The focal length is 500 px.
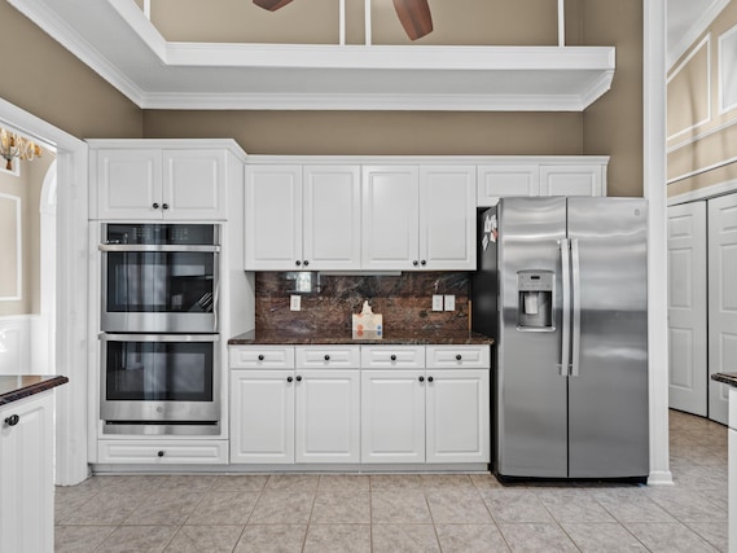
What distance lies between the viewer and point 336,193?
12.4 ft

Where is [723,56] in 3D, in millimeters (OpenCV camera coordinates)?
(3200, -1985, 4547)

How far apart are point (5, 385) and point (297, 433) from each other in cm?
190

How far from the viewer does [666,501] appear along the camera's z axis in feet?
10.1

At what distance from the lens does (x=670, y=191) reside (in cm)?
534

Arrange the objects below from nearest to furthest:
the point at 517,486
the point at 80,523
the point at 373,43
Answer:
the point at 80,523, the point at 517,486, the point at 373,43

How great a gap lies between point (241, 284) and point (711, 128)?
14.7 ft

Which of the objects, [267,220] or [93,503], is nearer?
[93,503]

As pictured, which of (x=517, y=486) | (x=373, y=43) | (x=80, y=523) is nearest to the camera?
(x=80, y=523)

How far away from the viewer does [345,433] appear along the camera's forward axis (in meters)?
3.48

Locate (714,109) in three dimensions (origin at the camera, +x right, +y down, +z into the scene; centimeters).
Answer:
(320, -155, 467)

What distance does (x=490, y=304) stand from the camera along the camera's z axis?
11.6 ft

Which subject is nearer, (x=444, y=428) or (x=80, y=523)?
(x=80, y=523)

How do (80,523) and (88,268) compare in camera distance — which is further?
(88,268)

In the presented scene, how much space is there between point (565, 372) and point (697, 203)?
2.93 m

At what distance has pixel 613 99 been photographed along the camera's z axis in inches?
148

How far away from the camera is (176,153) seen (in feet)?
11.2

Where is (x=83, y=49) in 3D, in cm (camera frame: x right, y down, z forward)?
(-186, -148, 329)

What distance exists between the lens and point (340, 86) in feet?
13.0

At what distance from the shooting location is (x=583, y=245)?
324 cm

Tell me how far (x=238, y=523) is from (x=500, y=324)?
1.96 metres

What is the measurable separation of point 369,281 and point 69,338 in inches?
85.8

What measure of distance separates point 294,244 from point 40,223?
10.2ft
